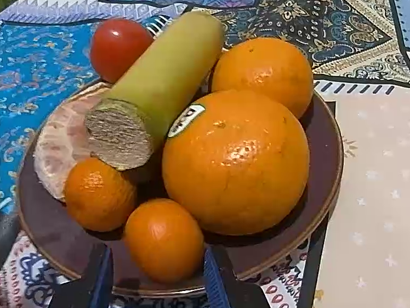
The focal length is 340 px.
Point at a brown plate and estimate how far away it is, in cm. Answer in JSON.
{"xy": [326, 162], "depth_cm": 16.1}
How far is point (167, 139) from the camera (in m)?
0.149
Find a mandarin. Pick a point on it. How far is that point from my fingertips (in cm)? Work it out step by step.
Where the fingertips would meet: pixel (158, 268), depth ≈ 12.9 cm
Mandarin: pixel (99, 191), depth ≈ 15.8 cm
Forward = object depth − fingertip depth = 15.8 − 12.9 = 2.9 cm
Right of the fingertips ≈ -2.7 cm
Down from the fingertips ≈ -2.9 cm
Total distance = √(forward² + right² + down²) = √(2.9² + (-2.7)² + (-2.9)²) = 4.9 cm
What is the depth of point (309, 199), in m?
0.150
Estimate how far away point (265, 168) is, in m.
0.125
